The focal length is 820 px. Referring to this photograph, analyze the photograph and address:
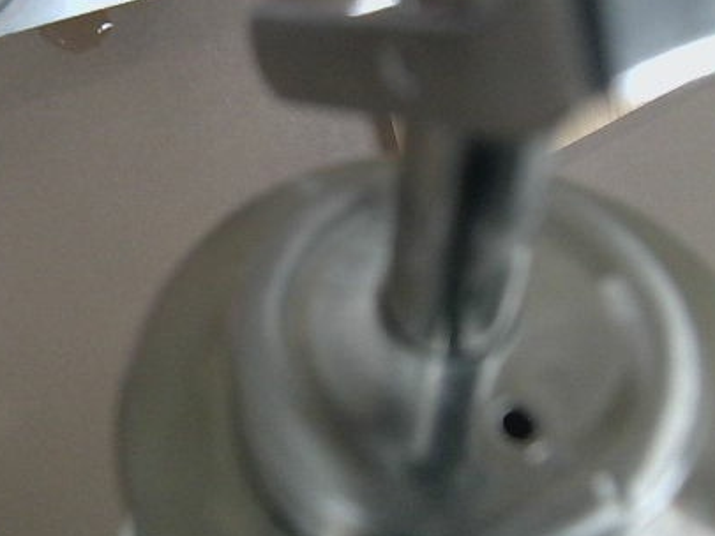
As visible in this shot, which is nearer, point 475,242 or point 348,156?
point 475,242

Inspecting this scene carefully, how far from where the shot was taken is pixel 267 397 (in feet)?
0.41

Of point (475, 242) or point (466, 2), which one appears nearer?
point (466, 2)

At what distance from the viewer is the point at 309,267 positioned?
0.14 meters

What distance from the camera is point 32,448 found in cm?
29.7

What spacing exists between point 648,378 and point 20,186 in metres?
0.21

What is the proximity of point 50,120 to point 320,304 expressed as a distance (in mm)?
172

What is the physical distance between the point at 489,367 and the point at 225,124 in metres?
0.20

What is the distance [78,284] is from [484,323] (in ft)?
0.66

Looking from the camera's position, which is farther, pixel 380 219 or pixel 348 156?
pixel 348 156

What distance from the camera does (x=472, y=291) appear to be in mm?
118

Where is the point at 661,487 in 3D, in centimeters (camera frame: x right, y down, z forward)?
(4.6, 3.3, 13.0)

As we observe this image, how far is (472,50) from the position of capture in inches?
3.45

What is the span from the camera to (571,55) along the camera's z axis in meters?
0.09

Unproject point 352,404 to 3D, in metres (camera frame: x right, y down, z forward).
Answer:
(-0.001, 0.020, 0.125)

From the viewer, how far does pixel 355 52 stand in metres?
0.11

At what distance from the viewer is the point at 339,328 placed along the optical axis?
13.0cm

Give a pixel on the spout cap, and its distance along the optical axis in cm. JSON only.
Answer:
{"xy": [458, 367], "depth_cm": 12.7}
